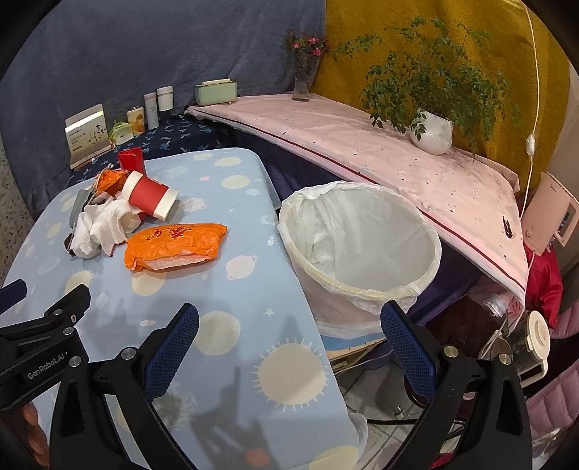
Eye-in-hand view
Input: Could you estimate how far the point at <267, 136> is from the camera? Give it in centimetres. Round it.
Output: 56
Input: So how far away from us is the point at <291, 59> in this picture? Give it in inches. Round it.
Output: 39
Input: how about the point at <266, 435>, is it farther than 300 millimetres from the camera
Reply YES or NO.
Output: NO
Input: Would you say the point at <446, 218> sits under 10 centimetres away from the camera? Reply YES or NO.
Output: NO
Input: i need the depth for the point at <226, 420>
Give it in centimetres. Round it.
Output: 14
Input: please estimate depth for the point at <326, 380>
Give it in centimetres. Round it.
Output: 18
